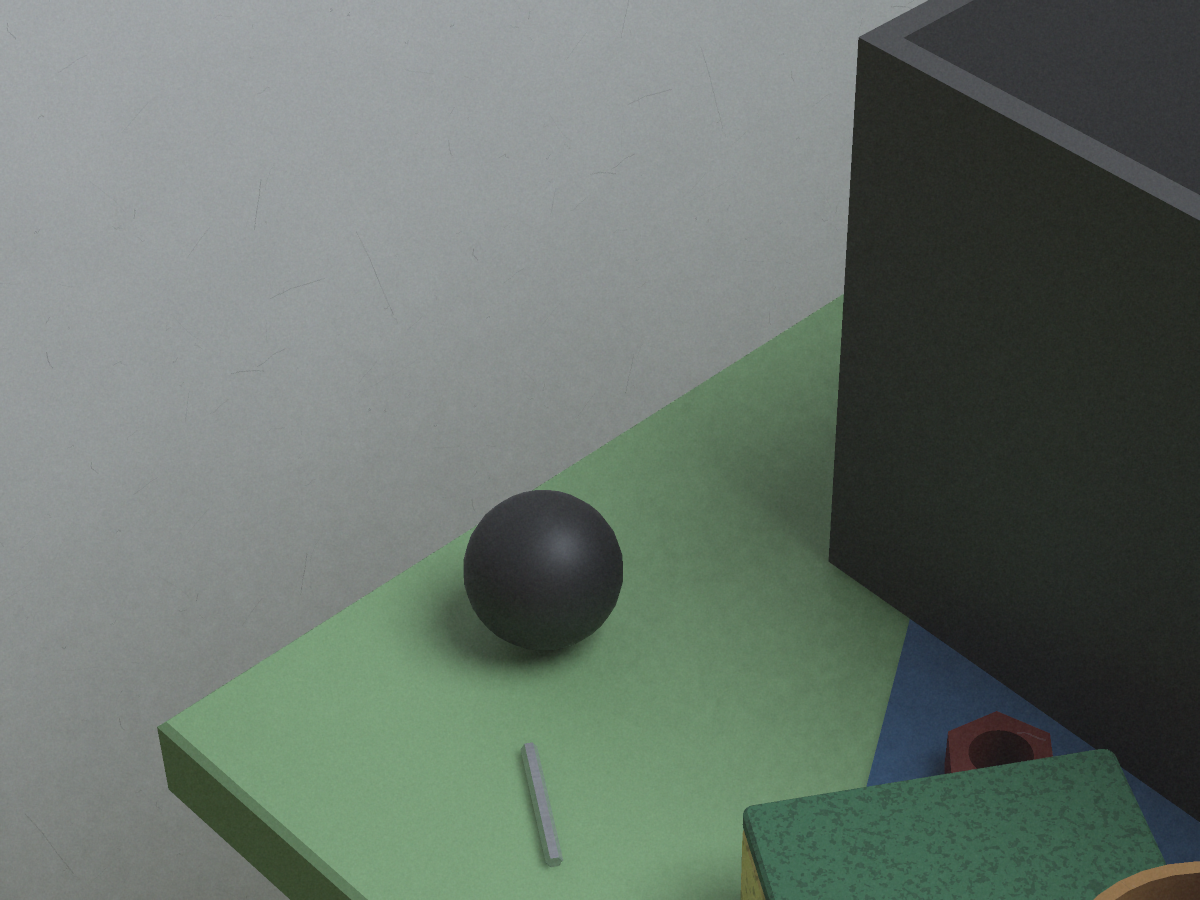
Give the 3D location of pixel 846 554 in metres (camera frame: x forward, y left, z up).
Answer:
(0.717, -0.068, -0.029)

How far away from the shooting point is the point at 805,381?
2.583ft

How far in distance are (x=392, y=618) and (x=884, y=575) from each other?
13.5 cm

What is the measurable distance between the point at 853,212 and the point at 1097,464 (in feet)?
0.287

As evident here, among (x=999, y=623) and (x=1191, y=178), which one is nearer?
(x=999, y=623)

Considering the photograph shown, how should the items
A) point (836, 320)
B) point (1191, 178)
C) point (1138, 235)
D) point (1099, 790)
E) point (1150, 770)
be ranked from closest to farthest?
point (1138, 235) < point (1099, 790) < point (1150, 770) < point (1191, 178) < point (836, 320)

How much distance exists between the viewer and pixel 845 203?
1.340m

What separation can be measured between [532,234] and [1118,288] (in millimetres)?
607

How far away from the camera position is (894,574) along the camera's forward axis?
0.704m

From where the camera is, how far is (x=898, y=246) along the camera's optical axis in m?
0.638

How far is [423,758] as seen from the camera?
674 mm

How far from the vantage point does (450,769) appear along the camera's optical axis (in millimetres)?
671

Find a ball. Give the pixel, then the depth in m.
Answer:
[543,570], 0.674 m

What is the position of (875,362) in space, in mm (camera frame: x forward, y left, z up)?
(667, -71, 22)

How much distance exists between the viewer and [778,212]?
130.1 cm

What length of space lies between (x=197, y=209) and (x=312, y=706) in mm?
375

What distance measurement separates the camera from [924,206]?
0.624m

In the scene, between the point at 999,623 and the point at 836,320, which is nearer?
the point at 999,623
